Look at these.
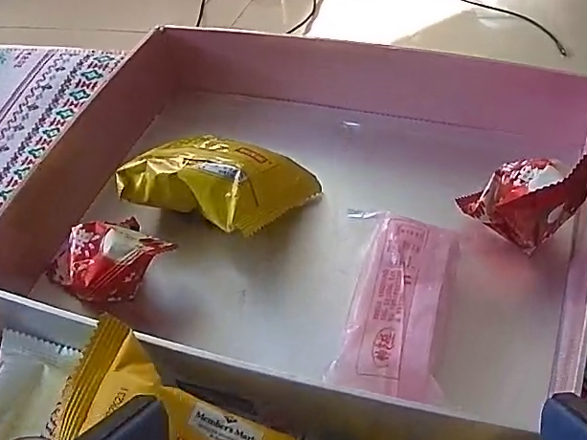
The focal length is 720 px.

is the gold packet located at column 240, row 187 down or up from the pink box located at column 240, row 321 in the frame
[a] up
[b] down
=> [a]
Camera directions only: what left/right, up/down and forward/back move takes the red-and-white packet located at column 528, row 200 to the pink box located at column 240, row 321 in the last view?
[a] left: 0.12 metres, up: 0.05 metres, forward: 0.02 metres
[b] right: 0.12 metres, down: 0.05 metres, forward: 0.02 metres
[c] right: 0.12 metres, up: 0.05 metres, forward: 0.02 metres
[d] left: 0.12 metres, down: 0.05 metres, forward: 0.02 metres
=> [d]
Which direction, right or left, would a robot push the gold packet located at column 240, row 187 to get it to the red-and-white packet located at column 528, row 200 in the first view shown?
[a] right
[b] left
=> [a]
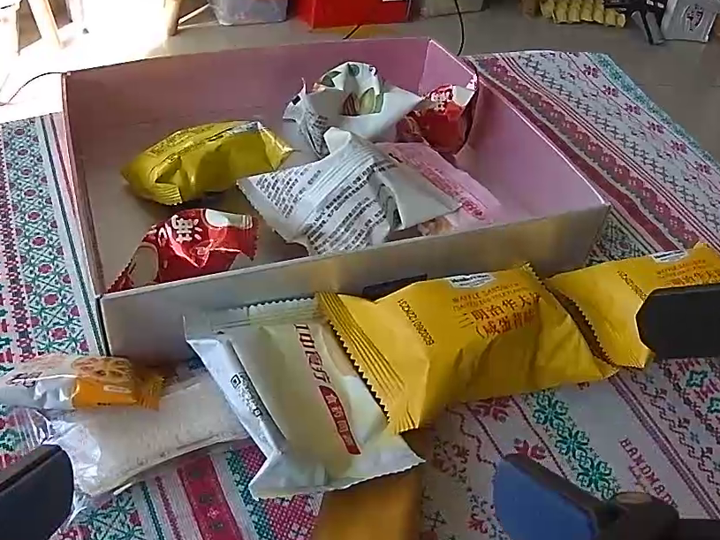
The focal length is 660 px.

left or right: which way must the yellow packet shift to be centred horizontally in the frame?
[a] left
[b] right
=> [b]
